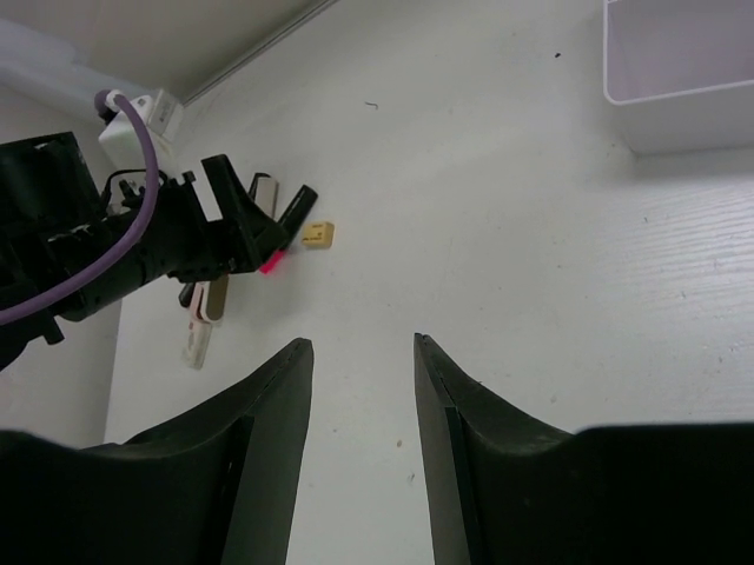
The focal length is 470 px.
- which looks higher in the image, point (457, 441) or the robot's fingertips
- The robot's fingertips are higher in the image.
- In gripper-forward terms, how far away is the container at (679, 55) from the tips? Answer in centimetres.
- About 19.1 centimetres.
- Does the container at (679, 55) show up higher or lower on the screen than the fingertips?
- In the shot, the container at (679, 55) appears higher than the fingertips.
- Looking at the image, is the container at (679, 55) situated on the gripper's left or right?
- Right, as far as I can tell.
